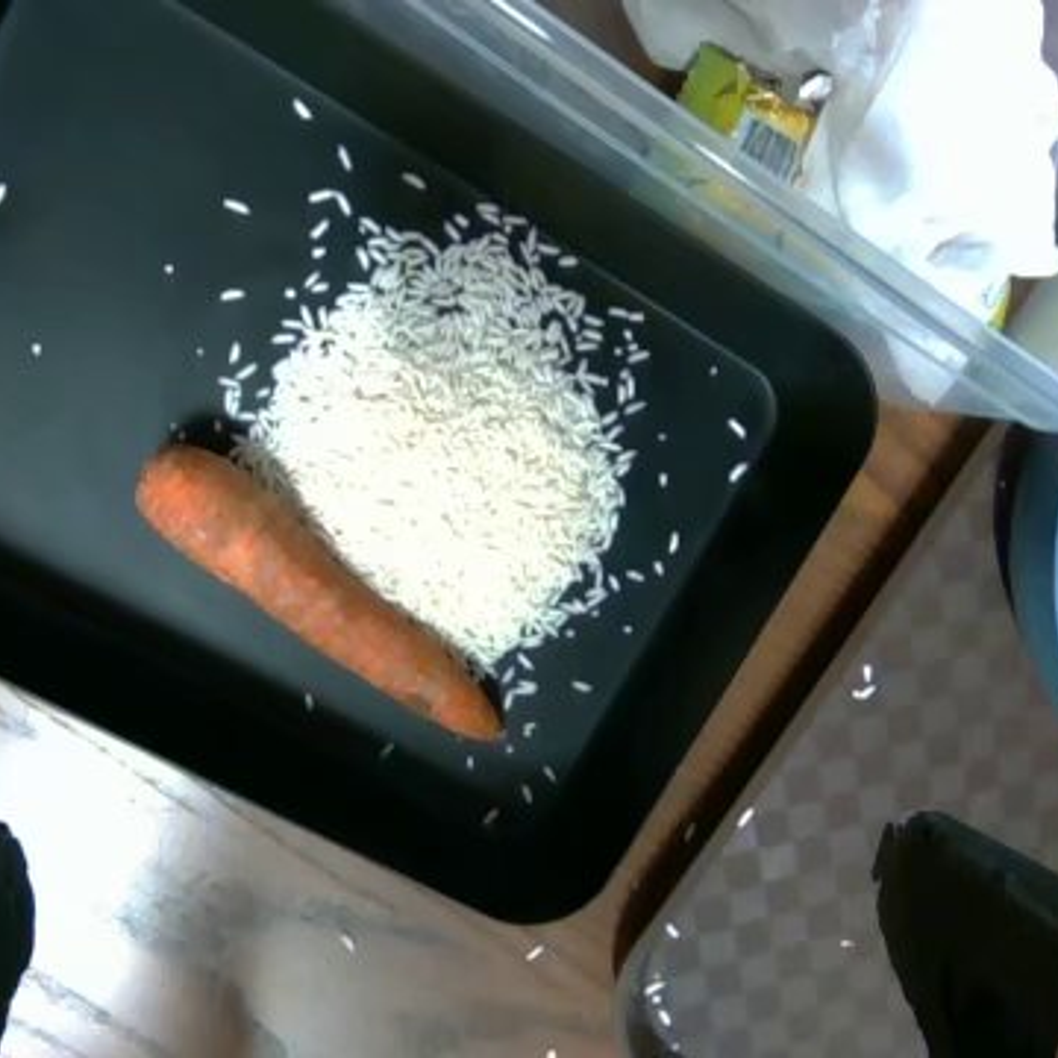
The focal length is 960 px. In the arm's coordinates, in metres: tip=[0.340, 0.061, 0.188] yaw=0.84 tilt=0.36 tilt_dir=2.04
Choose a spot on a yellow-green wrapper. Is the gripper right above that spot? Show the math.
Yellow-green wrapper: at (750, 107)
Where the gripper would land: (357, 566)
Error right in the image ≈ 0.102 m
Error up in the image ≈ 0.126 m
Image right, in the arm's axes = (cos(yaw), sin(yaw)) = (cos(0.84), sin(0.84)) = (0.667, 0.745)
Image up, in the arm's axes = (-sin(yaw), cos(yaw)) = (-0.745, 0.667)
Move = error right × image right + error up × image up = 0.102 × (0.667, 0.745) + 0.126 × (-0.745, 0.667) = (-0.026, 0.160) m
Target = tip + move = (0.340, 0.061) + (-0.026, 0.160) = (0.314, 0.221) m
Length of the move = √((-0.026)² + 0.160²) = 0.162 m
Lined up (within 0.02 m)? 0.162 ≥ 0.02, so no
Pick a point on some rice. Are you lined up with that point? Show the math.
Rice: at (442, 427)
Where the gripper would land: (357, 566)
Error right in the image ≈ 0.024 m
Error up in the image ≈ 0.040 m
Image right, in the arm's axes = (cos(yaw), sin(yaw)) = (cos(0.84), sin(0.84)) = (0.667, 0.745)
Image up, in the arm's axes = (-sin(yaw), cos(yaw)) = (-0.745, 0.667)
Move = error right × image right + error up × image up = 0.024 × (0.667, 0.745) + 0.040 × (-0.745, 0.667) = (-0.014, 0.045) m
Target = tip + move = (0.340, 0.061) + (-0.014, 0.045) = (0.326, 0.106) m
Length of the move = √((-0.014)² + 0.045²) = 0.047 m
Lined up (within 0.02 m)? 0.047 ≥ 0.02, so no
